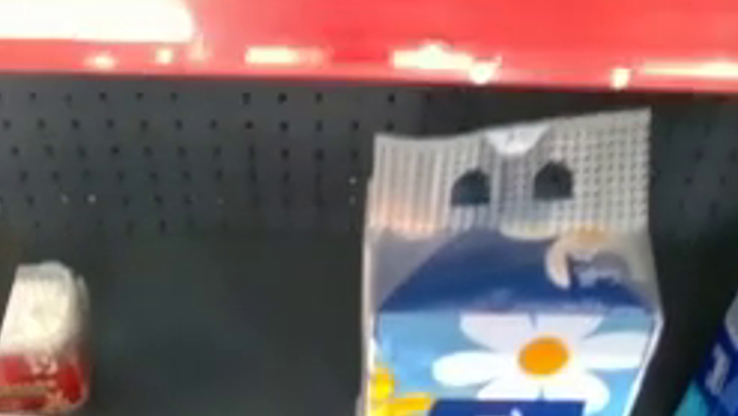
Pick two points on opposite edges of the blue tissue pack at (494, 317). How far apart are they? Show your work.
Physical span ≈ 13.5 cm
Opposite edges: (366, 313), (658, 324)
Span in the image = √((658 − 366)² + (324 − 313)²) = 292 px
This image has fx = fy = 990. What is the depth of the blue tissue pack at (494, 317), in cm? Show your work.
Distance from the camera = focal length × physical span / span in the image = 990 × 13.5 / 292 = 45.8 cm
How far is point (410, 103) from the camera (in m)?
0.675
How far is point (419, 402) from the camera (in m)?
0.497
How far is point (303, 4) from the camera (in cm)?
26.0
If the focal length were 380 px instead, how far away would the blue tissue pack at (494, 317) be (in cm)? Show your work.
Distance from the camera = focal length × physical span / span in the image = 380 × 13.5 / 292 = 17.6 cm
